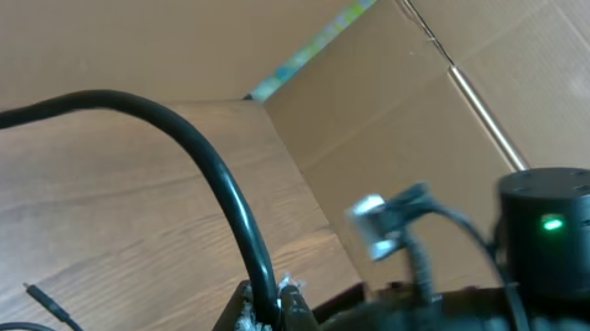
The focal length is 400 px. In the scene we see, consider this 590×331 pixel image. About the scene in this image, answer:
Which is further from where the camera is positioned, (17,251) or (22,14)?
(17,251)

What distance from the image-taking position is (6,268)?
481 millimetres

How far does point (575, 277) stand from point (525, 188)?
0.053 meters

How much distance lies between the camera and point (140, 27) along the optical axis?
1.876 ft

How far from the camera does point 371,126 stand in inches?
36.53

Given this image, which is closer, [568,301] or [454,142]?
[568,301]

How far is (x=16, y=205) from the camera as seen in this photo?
52.4 centimetres

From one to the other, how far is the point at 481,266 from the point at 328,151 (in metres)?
0.417

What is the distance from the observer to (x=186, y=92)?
2.711 feet

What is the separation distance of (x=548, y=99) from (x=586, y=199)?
619mm

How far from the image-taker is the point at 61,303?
0.506 meters

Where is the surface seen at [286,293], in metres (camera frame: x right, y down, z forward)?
(-0.002, 0.027, 0.084)

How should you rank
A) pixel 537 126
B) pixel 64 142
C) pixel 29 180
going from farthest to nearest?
pixel 537 126 > pixel 64 142 > pixel 29 180

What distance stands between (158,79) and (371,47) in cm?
46.7

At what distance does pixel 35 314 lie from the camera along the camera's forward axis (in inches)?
18.87

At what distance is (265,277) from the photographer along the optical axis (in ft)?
0.265

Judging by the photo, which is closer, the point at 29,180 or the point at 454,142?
the point at 29,180

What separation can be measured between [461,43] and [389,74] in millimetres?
156

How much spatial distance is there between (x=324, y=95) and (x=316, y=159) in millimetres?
163

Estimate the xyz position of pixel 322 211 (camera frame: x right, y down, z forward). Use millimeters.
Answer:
(68, 118, 1031)

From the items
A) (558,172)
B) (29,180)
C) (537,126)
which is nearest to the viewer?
(558,172)

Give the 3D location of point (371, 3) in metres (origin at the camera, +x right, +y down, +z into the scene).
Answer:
(0.167, -0.356, 0.880)

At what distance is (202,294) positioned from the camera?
662mm
